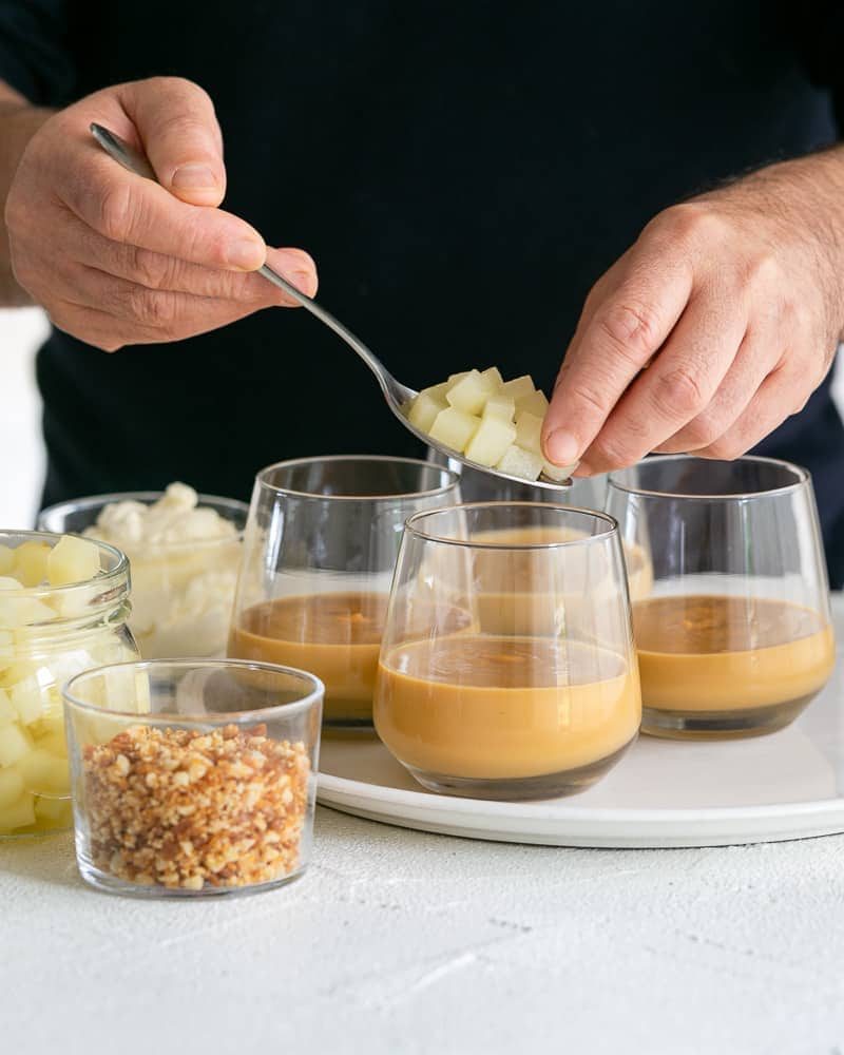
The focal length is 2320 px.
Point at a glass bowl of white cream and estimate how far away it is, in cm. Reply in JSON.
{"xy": [169, 561], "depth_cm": 90.0}
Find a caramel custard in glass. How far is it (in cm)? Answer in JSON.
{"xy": [505, 705], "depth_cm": 71.8}
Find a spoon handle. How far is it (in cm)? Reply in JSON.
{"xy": [266, 271], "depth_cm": 77.4}
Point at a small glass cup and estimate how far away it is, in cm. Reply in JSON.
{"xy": [507, 652], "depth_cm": 72.6}
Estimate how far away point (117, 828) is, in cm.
67.7
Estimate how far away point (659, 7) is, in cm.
100.7
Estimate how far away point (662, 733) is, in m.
0.804
